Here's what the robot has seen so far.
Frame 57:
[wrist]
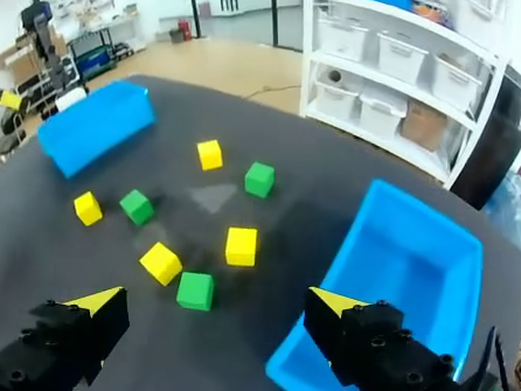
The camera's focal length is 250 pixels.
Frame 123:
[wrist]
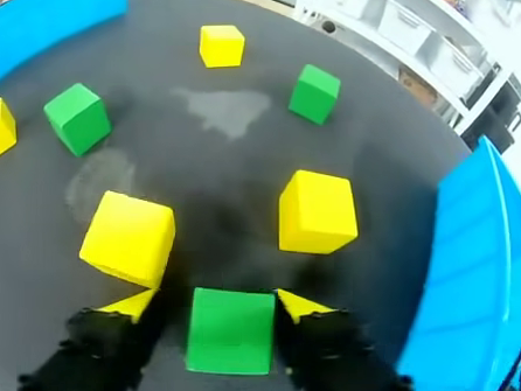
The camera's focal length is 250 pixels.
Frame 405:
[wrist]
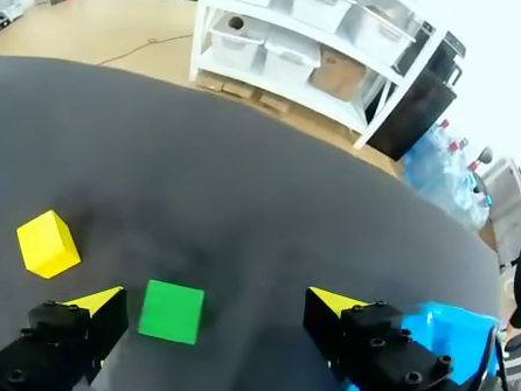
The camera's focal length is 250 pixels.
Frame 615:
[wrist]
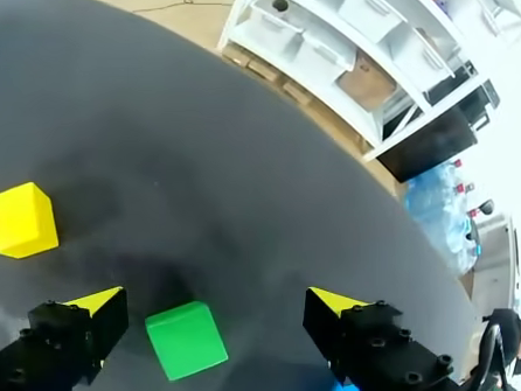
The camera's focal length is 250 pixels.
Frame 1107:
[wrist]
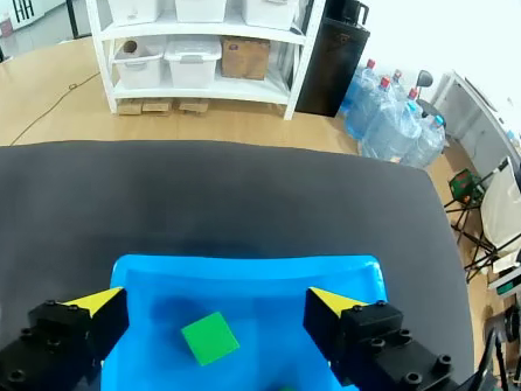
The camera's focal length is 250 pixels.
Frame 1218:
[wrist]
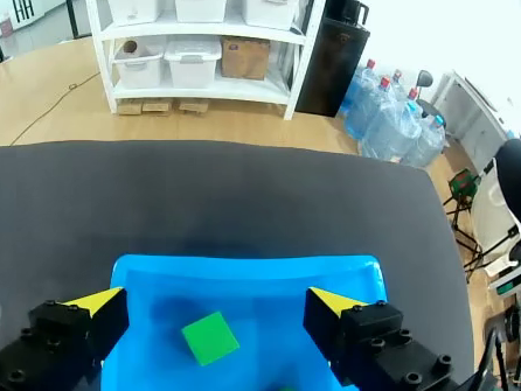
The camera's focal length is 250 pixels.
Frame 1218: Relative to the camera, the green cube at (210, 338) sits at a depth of 0.137m.
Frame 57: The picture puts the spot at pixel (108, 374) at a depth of 0.168m.
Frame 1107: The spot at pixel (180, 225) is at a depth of 0.218m.
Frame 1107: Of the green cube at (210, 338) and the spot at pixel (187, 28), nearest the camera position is the green cube at (210, 338).
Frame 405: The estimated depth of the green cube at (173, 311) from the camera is 0.108m.
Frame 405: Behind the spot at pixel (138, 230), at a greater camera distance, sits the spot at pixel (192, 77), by 1.200m.
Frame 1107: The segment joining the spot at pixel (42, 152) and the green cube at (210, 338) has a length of 0.313m.
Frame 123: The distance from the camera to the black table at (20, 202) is 0.094m.
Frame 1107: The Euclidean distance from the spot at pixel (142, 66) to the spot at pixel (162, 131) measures 0.408m.
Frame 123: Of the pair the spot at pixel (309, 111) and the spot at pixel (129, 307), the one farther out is the spot at pixel (309, 111).
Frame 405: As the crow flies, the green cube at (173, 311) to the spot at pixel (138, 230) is 0.069m.
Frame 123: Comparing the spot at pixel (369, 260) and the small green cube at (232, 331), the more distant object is the spot at pixel (369, 260).
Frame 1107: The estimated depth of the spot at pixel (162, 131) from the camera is 1.300m.
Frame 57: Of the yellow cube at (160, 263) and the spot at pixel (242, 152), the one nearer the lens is the yellow cube at (160, 263).
